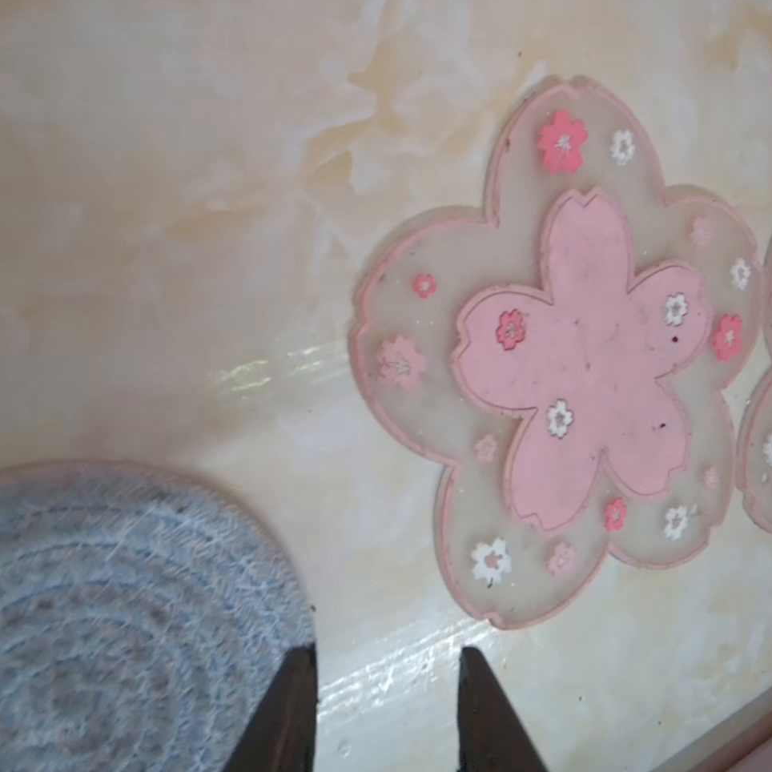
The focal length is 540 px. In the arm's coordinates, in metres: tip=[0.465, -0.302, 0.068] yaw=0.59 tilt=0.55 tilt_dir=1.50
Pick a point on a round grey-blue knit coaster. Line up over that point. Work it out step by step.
Round grey-blue knit coaster: at (25, 677)
Spot straight below the gripper: (309, 562)
Error right in the image ≈ -0.065 m
Error up in the image ≈ -0.016 m
Image right, in the arm's axes = (cos(yaw), sin(yaw)) = (cos(0.59), sin(0.59)) = (0.831, 0.556)
Image up, in the arm's axes = (-sin(yaw), cos(yaw)) = (-0.556, 0.831)
Move = error right × image right + error up × image up = -0.065 × (0.831, 0.556) + (-0.016) × (-0.556, 0.831) = (-0.045, -0.049) m
Target = tip + move = (0.465, -0.302) + (-0.045, -0.049) = (0.420, -0.351) m
Distance to move = √((-0.045)² + (-0.049)²) = 0.067 m
Already lined up (within 0.02 m)? 0.067 ≥ 0.02, so no
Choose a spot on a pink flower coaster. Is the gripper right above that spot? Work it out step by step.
Pink flower coaster: at (559, 316)
Spot straight below the gripper: (309, 562)
Error right in the image ≈ 0.080 m
Error up in the image ≈ 0.062 m
Image right, in the arm's axes = (cos(yaw), sin(yaw)) = (cos(0.59), sin(0.59)) = (0.831, 0.556)
Image up, in the arm's axes = (-sin(yaw), cos(yaw)) = (-0.556, 0.831)
Move = error right × image right + error up × image up = 0.080 × (0.831, 0.556) + 0.062 × (-0.556, 0.831) = (0.032, 0.096) m
Target = tip + move = (0.465, -0.302) + (0.032, 0.096) = (0.497, -0.206) m
Distance to move = √(0.032² + 0.096²) = 0.101 m
Lined up (within 0.02 m)? 0.101 ≥ 0.02, so no
